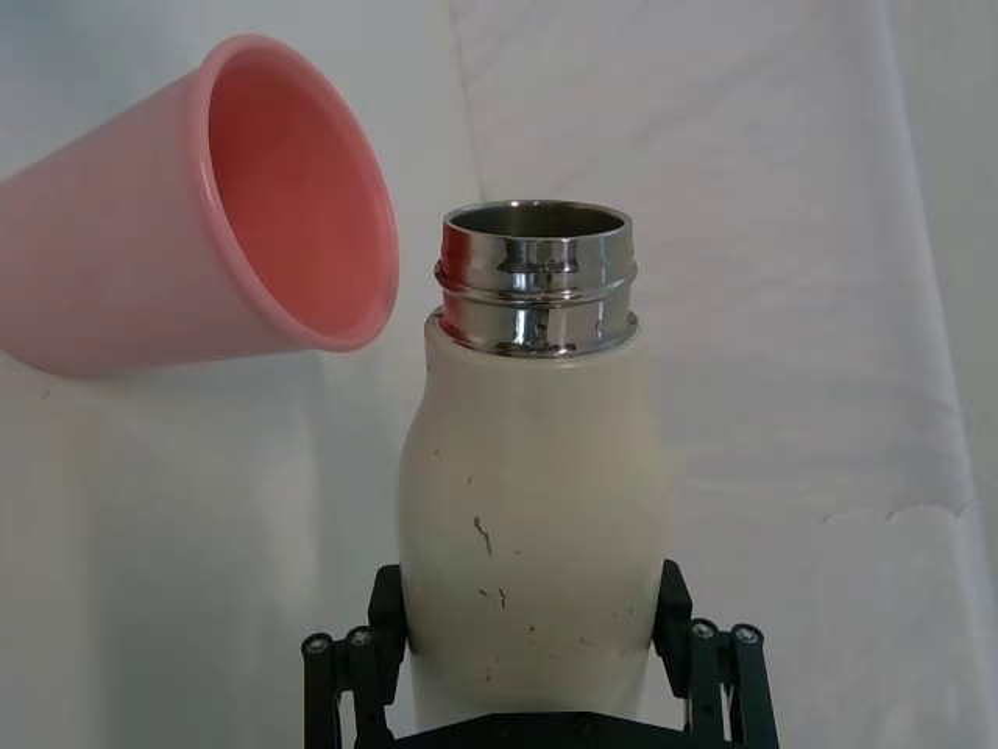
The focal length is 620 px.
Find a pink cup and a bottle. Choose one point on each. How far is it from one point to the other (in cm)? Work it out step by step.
Pink cup: pixel (215, 225), depth ≈ 10.7 cm
Bottle: pixel (535, 506), depth ≈ 12.1 cm
Difference across the image ≈ 7.7 cm
Depth difference = 12.1 − 10.7 = 1.4 cm
Straight-line distance = √(difference across the image² + depth difference²) = √(7.7² + 1.4²) = 7.8 cm
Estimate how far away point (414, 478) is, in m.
0.13
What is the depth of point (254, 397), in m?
0.22
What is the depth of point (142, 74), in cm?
20.2
